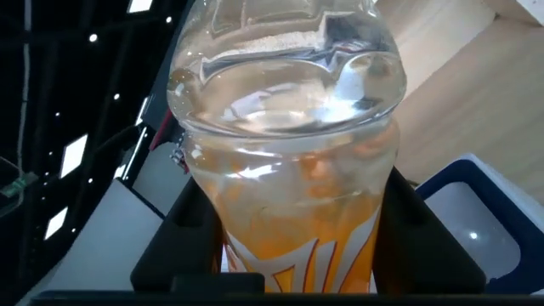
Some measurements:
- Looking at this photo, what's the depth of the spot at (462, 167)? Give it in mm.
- ~186 millimeters
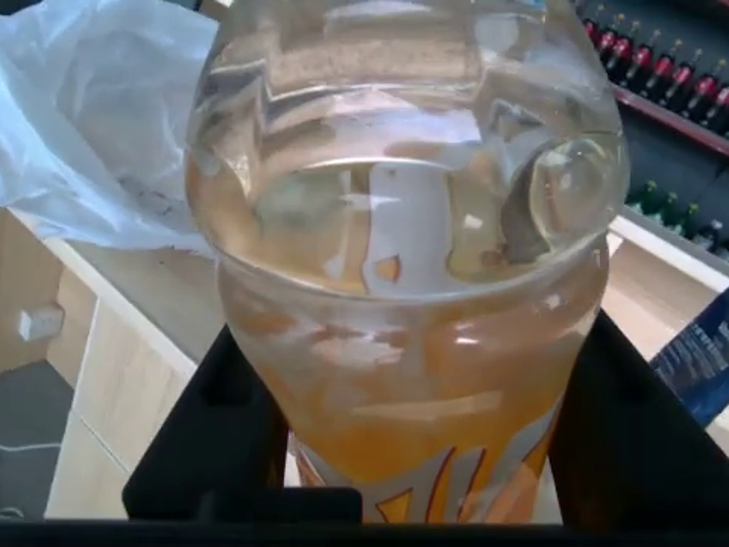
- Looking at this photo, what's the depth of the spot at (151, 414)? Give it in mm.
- ~333 millimeters
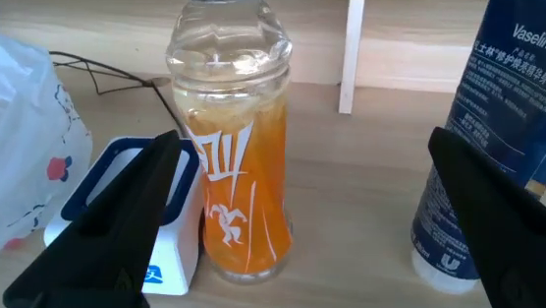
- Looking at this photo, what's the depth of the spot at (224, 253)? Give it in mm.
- ~215 millimeters
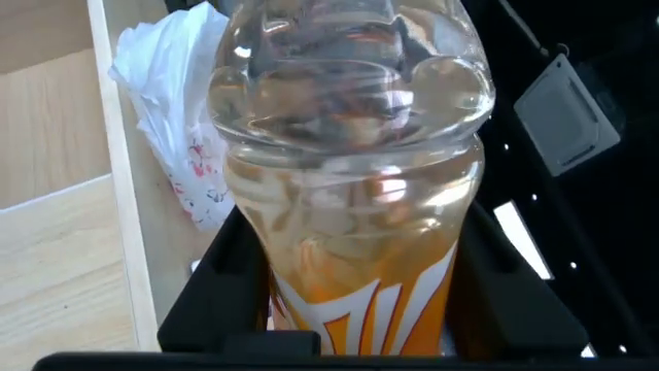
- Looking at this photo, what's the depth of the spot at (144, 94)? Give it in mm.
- ~286 millimeters
